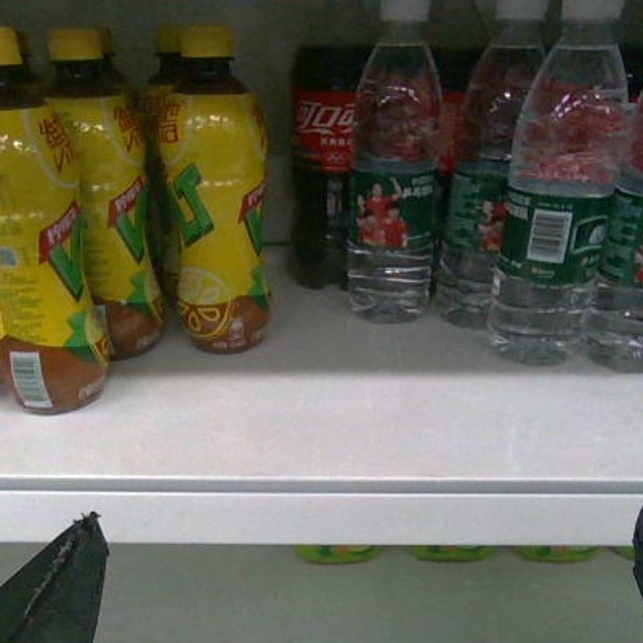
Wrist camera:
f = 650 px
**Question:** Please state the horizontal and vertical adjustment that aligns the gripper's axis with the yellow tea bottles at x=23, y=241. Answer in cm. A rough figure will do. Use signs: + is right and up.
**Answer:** -15, -3

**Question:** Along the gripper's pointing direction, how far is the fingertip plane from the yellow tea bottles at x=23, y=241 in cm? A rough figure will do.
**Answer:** 25

